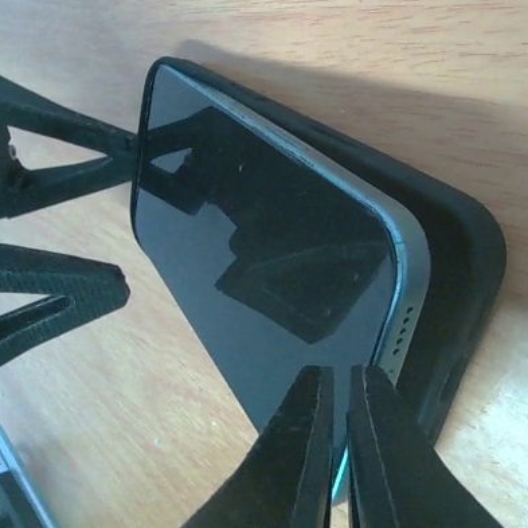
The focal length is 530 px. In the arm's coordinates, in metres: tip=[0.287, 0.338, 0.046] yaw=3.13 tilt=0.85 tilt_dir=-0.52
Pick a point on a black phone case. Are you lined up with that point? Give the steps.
Black phone case: at (462, 231)
Spot straight below the gripper: (415, 361)
Offset right in the image ≈ 0.007 m
Offset up in the image ≈ 0.027 m
Image right, in the arm's axes = (cos(yaw), sin(yaw)) = (cos(3.13), sin(3.13)) = (-1.000, 0.012)
Image up, in the arm's axes = (-sin(yaw), cos(yaw)) = (-0.012, -1.000)
Move = offset right · image right + offset up · image up = 0.007 · (-1.000, 0.012) + 0.027 · (-0.012, -1.000) = (-0.007, -0.027) m
New position = tip + move = (0.287, 0.338) + (-0.007, -0.027) = (0.280, 0.311) m
Length of the move = √((-0.007)² + (-0.027)²) = 0.028 m
Lined up (within 0.02 m)? 0.028 ≥ 0.02, so no
